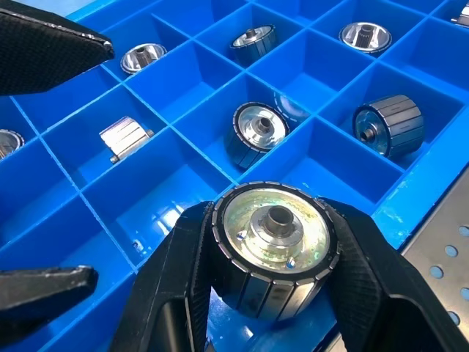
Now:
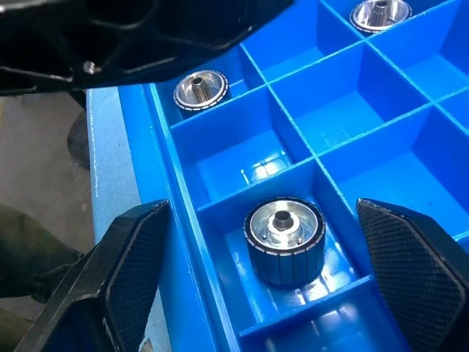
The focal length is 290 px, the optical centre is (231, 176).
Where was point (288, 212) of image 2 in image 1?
moved
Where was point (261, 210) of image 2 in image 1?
moved
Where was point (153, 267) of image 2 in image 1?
on the gripper
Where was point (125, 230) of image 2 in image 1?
on the gripper
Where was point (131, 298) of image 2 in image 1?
on the gripper
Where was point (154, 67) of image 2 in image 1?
on the gripper
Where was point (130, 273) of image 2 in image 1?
on the gripper
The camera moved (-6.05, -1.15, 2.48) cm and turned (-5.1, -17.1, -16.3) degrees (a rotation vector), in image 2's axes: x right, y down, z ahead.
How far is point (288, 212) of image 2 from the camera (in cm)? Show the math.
Same point in image 1: it moved, so can't triangulate
Depth: about 11.3 cm
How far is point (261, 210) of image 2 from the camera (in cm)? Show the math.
Same point in image 1: it moved, so can't triangulate
Depth: about 11.7 cm
